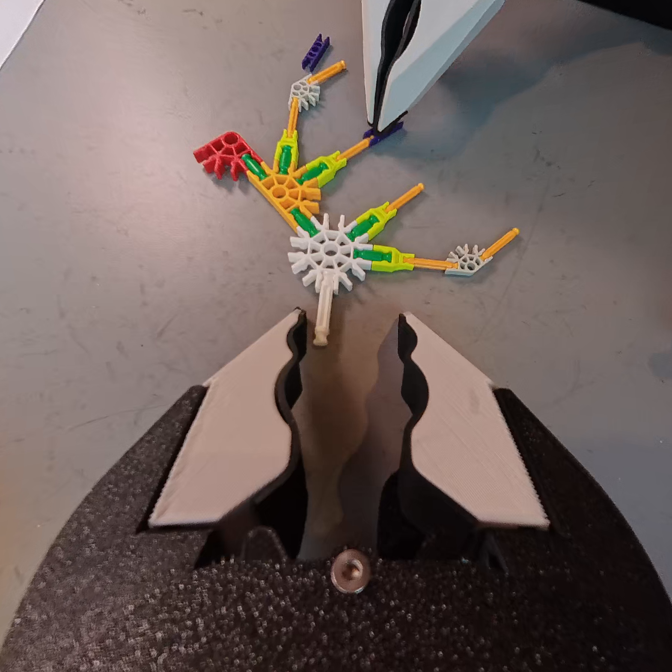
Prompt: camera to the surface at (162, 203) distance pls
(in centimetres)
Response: The depth is 17.5 cm.

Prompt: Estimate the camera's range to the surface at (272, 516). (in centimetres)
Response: Its depth is about 6.8 cm.

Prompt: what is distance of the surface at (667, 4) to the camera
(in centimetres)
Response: I'd estimate 19.0 cm.

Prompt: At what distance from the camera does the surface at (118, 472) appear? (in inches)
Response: It's about 2.9 in away.

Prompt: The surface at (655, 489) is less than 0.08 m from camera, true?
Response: no

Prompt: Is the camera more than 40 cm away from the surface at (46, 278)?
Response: no

